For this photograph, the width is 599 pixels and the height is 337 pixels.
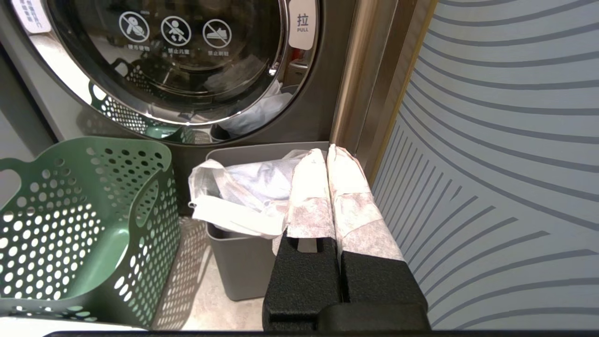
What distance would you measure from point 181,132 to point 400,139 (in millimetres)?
548

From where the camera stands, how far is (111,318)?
1.771 feet

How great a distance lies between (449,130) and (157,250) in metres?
0.648

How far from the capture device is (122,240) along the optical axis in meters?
0.857

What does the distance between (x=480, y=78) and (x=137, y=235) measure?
22.69 inches

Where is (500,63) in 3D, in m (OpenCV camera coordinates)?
(0.126, -0.066, 0.187)

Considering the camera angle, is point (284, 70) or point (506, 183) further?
point (284, 70)

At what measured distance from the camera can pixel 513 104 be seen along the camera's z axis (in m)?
0.180

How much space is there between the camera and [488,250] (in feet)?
0.629

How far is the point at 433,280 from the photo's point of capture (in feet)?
0.817

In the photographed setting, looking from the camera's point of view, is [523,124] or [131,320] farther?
[131,320]

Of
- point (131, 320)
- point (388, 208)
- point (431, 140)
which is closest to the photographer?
point (431, 140)

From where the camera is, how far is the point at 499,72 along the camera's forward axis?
18.8cm

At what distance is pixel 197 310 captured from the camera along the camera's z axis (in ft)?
2.423

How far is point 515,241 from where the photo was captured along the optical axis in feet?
0.588

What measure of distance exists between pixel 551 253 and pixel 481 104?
0.320 ft

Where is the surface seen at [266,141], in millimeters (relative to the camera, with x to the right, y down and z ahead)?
(-80, -68, 750)

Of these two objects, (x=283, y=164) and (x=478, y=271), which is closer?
(x=478, y=271)

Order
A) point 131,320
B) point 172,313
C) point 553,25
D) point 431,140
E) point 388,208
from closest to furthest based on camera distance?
point 553,25 < point 431,140 < point 388,208 < point 131,320 < point 172,313

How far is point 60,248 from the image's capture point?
70.4 centimetres

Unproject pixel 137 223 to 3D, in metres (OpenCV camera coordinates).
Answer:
(-0.293, 0.100, 0.548)

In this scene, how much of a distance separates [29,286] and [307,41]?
0.761 metres

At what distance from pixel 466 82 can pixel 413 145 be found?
8.2cm
